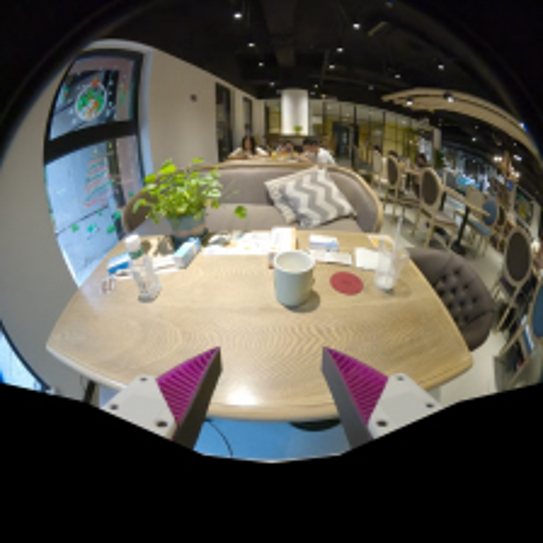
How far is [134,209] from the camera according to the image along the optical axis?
554 mm

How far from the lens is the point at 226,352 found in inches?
14.44

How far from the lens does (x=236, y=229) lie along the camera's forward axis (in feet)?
4.159

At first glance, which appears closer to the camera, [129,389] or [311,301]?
[129,389]

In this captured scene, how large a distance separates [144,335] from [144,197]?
4.650ft

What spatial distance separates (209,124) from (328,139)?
3.925 meters

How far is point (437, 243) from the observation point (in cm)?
226.7

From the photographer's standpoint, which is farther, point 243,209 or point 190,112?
point 190,112

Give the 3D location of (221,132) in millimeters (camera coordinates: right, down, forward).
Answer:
(-983, -2724, 3428)

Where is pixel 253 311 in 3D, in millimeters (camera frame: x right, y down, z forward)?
(-40, 88, 454)

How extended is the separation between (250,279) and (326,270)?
20.7 cm

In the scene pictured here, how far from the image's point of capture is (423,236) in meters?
2.414

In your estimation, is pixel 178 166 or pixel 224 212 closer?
pixel 224 212

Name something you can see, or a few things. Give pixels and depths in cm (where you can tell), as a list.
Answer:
- round red coaster [347,284]: 52.2 cm
- patterned cushion [309,197]: 130.3 cm
- green potted plant [175,195]: 58.5 cm
- white mug [292,277]: 41.7 cm
- clear glass [386,270]
- light wooden table [231,328]: 41.4 cm

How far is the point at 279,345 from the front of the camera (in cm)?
38.2

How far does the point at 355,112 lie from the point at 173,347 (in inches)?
267.50

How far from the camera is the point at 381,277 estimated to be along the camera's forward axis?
487 mm

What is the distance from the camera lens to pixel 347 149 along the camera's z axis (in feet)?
16.992
